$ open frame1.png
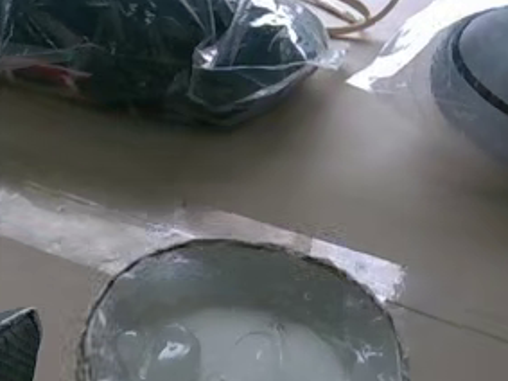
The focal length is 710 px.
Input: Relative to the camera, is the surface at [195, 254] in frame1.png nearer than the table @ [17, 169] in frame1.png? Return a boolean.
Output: True
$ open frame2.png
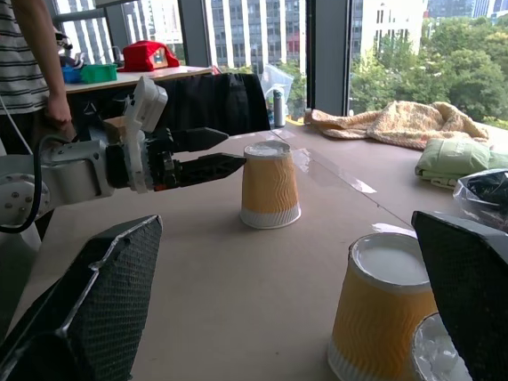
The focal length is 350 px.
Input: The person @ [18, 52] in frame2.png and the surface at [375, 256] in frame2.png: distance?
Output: Around 118.7 centimeters
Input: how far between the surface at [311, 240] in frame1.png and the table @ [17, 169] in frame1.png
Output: Around 13.0 centimeters
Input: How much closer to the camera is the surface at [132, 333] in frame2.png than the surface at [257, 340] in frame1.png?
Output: 2.6 centimeters
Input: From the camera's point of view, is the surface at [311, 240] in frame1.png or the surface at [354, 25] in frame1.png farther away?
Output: The surface at [354, 25] in frame1.png
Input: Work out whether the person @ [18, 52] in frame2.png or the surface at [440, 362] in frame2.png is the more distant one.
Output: The person @ [18, 52] in frame2.png
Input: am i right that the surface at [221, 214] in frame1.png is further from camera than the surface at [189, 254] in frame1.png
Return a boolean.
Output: True
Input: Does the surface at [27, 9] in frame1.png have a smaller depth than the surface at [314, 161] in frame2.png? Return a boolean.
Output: True
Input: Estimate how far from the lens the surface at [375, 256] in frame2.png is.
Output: Around 21.1 centimeters
